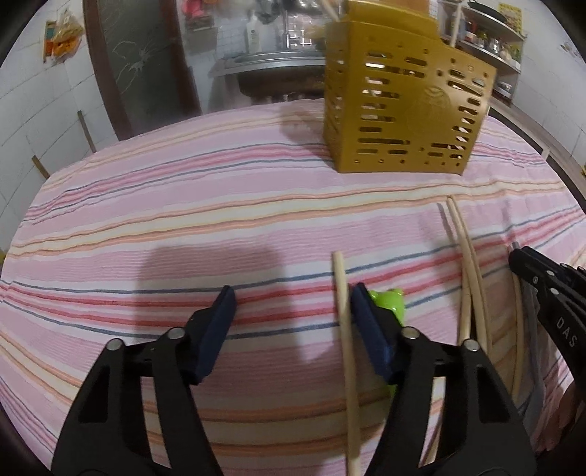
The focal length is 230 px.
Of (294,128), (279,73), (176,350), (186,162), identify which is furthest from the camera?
(279,73)

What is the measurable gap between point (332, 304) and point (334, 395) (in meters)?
0.049

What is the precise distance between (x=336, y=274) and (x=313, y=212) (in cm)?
5.0

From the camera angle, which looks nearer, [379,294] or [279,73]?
[379,294]

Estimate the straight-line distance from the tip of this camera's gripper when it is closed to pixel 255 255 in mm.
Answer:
32

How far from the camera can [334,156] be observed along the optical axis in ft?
0.637

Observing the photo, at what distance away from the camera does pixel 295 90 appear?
83.0cm

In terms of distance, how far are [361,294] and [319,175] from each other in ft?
0.376

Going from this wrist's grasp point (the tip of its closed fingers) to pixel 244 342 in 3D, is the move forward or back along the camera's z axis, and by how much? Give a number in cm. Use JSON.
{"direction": "back", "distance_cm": 2.6}

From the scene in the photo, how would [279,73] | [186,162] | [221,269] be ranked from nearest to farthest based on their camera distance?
[221,269] → [186,162] → [279,73]

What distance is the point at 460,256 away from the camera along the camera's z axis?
5.03 inches

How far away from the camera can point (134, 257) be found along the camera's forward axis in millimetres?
136

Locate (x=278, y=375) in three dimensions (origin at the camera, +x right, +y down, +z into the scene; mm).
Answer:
(-7, 69, 94)

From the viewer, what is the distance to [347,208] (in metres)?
0.159

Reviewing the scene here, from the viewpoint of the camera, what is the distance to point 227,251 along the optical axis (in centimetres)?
13.9

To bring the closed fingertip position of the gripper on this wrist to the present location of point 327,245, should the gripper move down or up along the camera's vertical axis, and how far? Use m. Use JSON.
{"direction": "up", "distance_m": 0.027}

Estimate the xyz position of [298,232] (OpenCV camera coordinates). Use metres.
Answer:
(0.004, -0.001, 0.147)

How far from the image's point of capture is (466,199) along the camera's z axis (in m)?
0.163

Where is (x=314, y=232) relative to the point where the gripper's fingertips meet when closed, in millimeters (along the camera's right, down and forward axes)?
(14, -36, 16)

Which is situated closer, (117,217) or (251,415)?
(251,415)

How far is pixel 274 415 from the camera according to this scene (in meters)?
0.081

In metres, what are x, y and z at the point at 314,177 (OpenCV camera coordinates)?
(0.017, -0.046, 0.183)

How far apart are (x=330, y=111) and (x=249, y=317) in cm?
18.2

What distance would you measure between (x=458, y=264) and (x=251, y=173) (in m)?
0.178

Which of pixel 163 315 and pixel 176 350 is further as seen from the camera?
pixel 163 315

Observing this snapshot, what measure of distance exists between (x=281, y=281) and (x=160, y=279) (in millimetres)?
80

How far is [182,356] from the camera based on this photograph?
65mm
